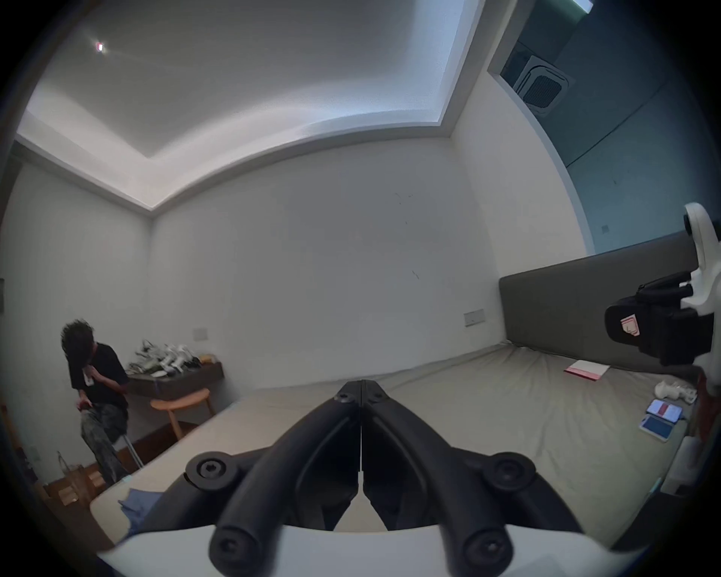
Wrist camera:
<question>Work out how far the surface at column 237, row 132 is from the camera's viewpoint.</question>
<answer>About 57.8 in.</answer>
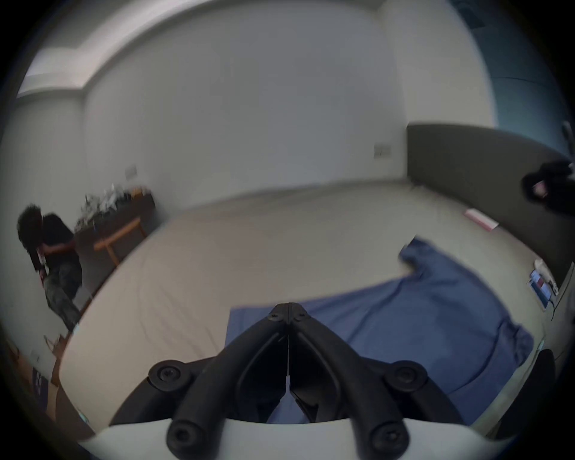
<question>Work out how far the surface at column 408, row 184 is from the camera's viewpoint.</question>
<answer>About 41.5 in.</answer>
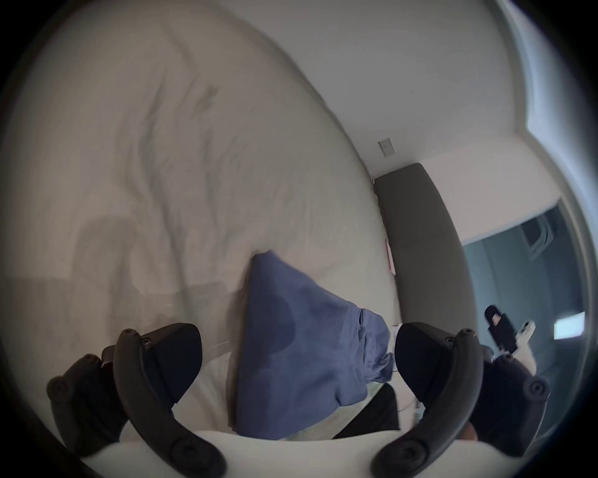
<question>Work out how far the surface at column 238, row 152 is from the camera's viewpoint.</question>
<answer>About 7.3 in.</answer>
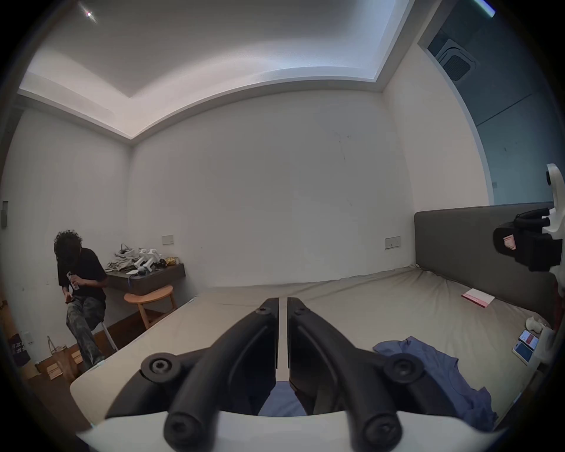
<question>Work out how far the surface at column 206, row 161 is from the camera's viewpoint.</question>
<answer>About 56.4 in.</answer>
